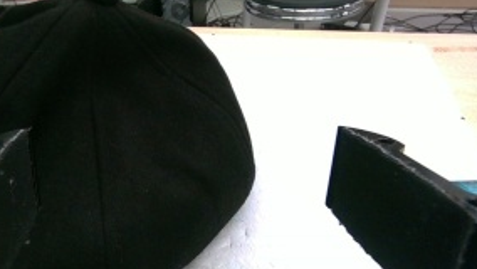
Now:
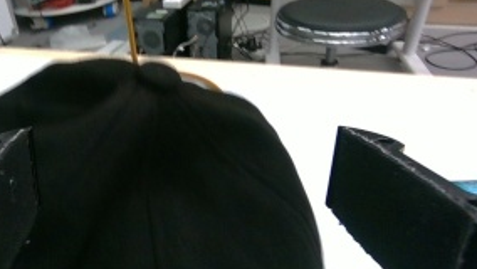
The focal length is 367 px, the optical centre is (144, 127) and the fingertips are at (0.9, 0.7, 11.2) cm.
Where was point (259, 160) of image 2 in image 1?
[193, 70]
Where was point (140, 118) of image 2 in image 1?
[79, 22]
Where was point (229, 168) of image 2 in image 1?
[165, 75]
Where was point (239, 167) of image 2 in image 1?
[174, 74]
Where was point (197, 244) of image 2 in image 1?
[135, 137]
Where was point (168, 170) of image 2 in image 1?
[109, 75]
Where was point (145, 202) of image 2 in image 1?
[88, 102]
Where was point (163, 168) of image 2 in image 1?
[105, 73]
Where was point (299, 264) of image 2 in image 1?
[228, 151]
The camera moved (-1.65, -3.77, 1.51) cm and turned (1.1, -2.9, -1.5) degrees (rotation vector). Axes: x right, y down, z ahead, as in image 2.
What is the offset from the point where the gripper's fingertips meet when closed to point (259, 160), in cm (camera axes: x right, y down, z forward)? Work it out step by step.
Same point in image 1: (193, 70)
Lens distortion: small
Corrected for the turn = (193, 70) rotated by (-1.1, 2.9, 1.5) degrees = (213, 78)
Disparity in y = 78 - 160 = -82 px
Pixels from centre = 78 - 127 = -49 px
Depth = (focal length * move down - pixels from centre * move ahead) / disparity = (367 * (-3.77) - (-49) * 1.51) / (-82) = (-1383.59 - (-73.99)) / (-82) = -1309.6 / (-82) = 16.0 cm
Right of the camera = (x - centre x) * depth / focal length = (259 - 144) * 16.0 / 367 = 5.0 cm
Down from the camera = (y - centre y) * depth / focal length = (160 - 127) * 16.0 / 367 = 1.4 cm
Offset = (right, down, depth) - fingertips = (5.0, 1.4, 16.0) - (0.9, 0.7, 11.2) = (4.1, 0.7, 4.8) cm
Would closing now pinch that exact spot? no
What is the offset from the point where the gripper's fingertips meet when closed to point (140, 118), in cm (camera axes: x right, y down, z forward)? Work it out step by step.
Same point in image 1: (79, 22)
Lens distortion: small
Corrected for the turn = (79, 22) rotated by (-1.1, 2.9, 1.5) degrees = (101, 29)
Disparity in y = 29 - 118 = -89 px
Pixels from centre = 29 - 127 = -98 px
Depth = (focal length * move down - pixels from centre * move ahead) / disparity = (367 * (-3.77) - (-98) * 1.51) / (-89) = (-1383.59 - (-147.98)) / (-89) = -1235.61 / (-89) = 13.9 cm
Right of the camera = (x - centre x) * depth / focal length = (140 - 144) * 13.9 / 367 = -0.2 cm
Down from the camera = (y - centre y) * depth / focal length = (118 - 127) * 13.9 / 367 = -0.3 cm
Offset = (right, down, depth) - fingertips = (-0.2, -0.3, 13.9) - (0.9, 0.7, 11.2) = (-1.1, -1.0, 2.7) cm
Would closing now pinch that exact spot? no
